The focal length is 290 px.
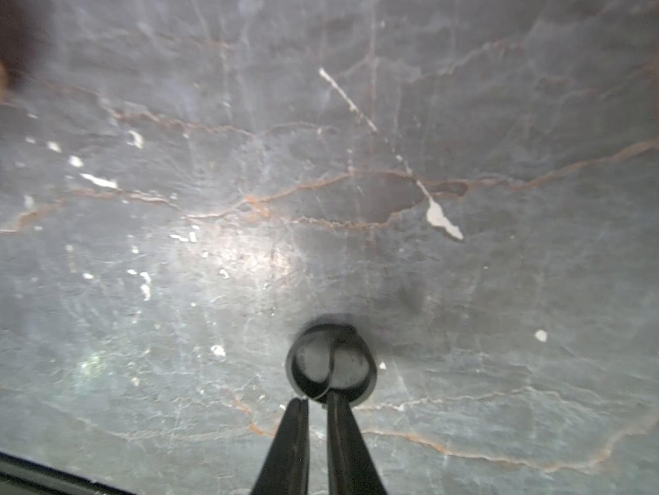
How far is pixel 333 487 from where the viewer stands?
2.59 inches

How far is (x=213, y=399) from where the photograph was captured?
5.32 inches

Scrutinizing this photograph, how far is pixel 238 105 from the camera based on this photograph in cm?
9.3

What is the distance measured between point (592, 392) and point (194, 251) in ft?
0.526

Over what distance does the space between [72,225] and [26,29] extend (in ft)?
0.206

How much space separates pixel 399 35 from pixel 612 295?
0.105m

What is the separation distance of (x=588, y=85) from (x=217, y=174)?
0.114 meters

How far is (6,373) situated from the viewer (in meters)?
0.145

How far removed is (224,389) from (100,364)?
0.207 feet

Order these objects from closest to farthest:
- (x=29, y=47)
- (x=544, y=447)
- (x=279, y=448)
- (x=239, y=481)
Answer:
(x=279, y=448) < (x=29, y=47) < (x=544, y=447) < (x=239, y=481)

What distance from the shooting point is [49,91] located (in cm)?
9.6

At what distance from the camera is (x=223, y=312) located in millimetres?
119

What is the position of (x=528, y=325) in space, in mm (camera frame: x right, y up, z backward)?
(71, -26, -108)

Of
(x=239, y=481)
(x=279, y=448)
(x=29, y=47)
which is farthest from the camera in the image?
(x=239, y=481)

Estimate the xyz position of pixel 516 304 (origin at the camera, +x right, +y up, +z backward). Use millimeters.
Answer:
(66, -19, -106)

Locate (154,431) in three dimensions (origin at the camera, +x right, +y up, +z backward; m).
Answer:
(-0.091, -0.089, -0.147)

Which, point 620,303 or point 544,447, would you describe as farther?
point 544,447

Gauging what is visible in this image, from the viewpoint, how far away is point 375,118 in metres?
0.090

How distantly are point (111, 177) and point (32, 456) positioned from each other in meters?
0.181

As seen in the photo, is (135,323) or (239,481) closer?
(135,323)

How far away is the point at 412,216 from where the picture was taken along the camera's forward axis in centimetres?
9.9

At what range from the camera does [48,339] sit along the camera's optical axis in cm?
13.4

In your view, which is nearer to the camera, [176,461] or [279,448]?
[279,448]
